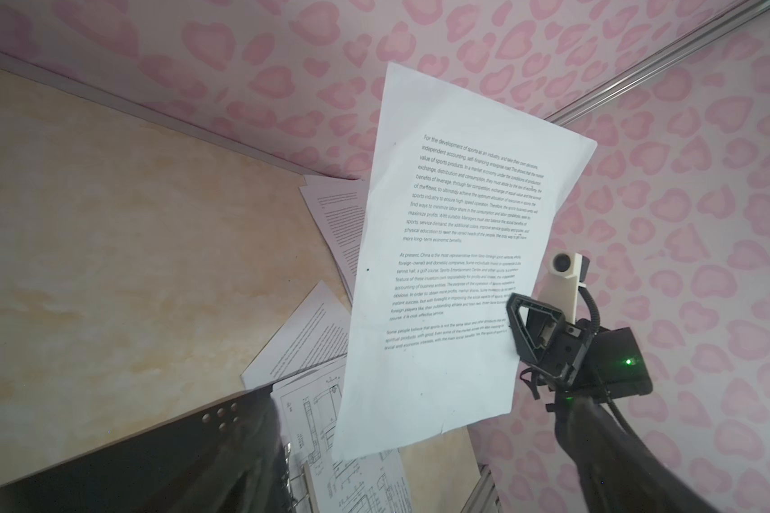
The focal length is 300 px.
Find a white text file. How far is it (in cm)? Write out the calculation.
Position in the image: (458, 262)
Opposite edges: (442, 433), (492, 100)
Apparent size = √((492 − 442)² + (433 − 100)²) = 337 px
Real size ≈ 29.2 cm
Distance = focal length × real size ÷ apparent size = 300 × 29.2 ÷ 337 = 26.0 cm
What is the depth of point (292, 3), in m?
0.374
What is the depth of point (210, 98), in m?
0.448
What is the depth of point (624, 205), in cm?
71.5
